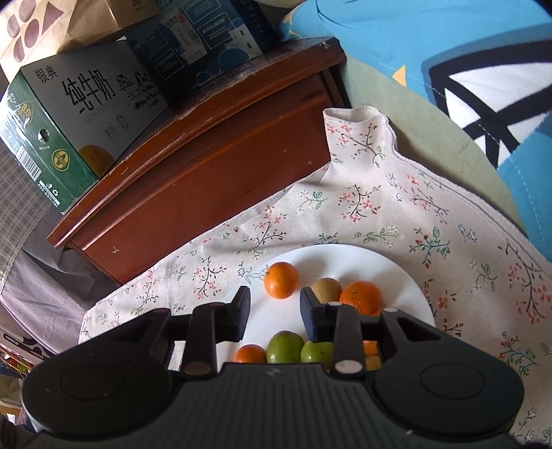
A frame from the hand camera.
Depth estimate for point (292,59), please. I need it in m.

0.218 metres

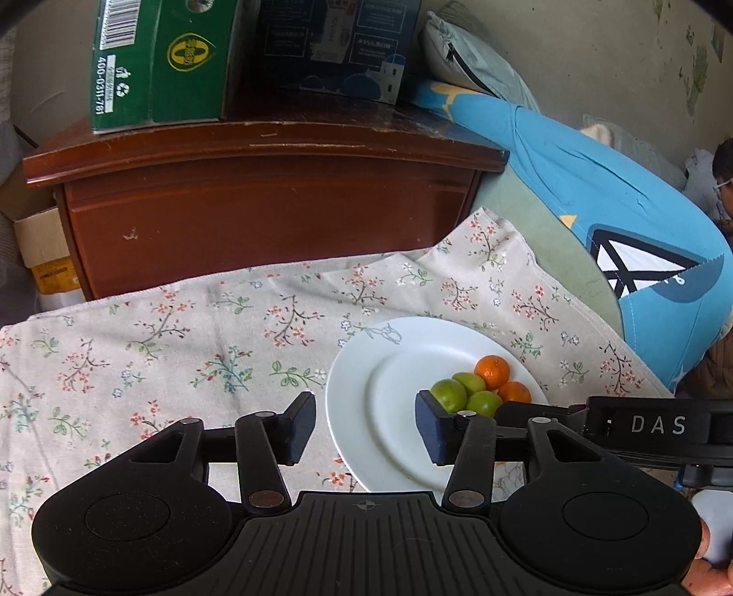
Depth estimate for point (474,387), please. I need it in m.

0.269 metres

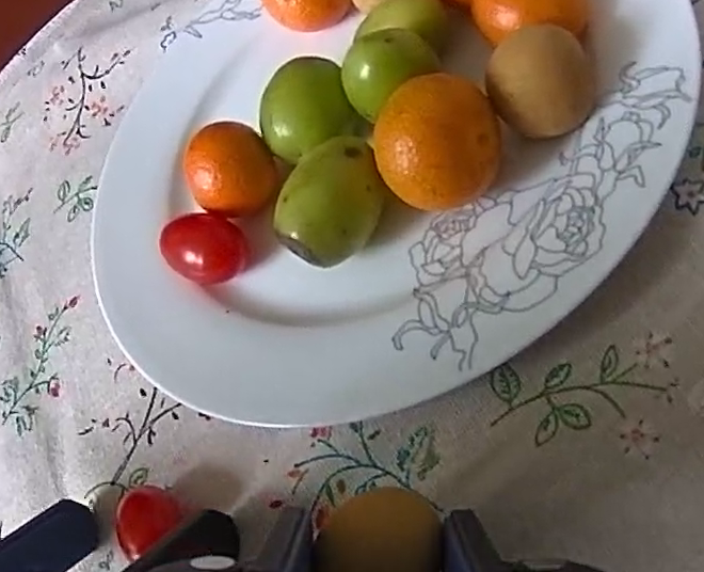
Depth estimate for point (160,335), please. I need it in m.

0.229 metres

